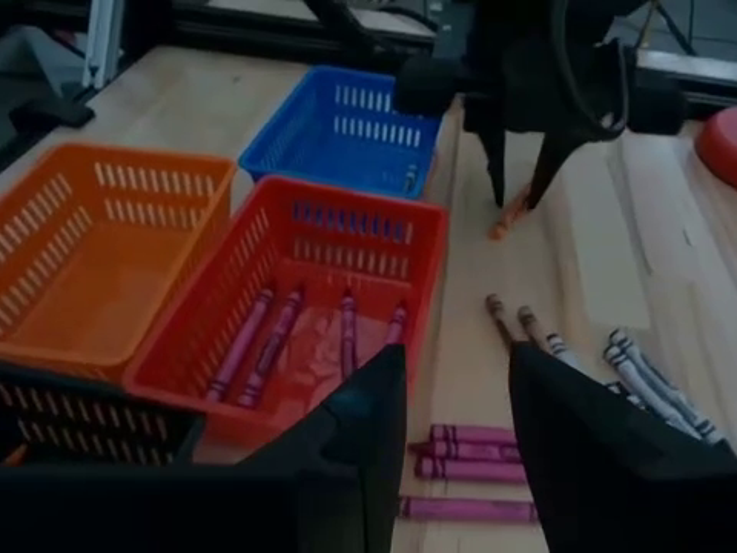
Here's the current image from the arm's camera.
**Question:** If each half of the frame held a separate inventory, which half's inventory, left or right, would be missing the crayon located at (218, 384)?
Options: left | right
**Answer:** right

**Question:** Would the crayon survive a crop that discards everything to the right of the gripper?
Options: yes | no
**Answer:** yes

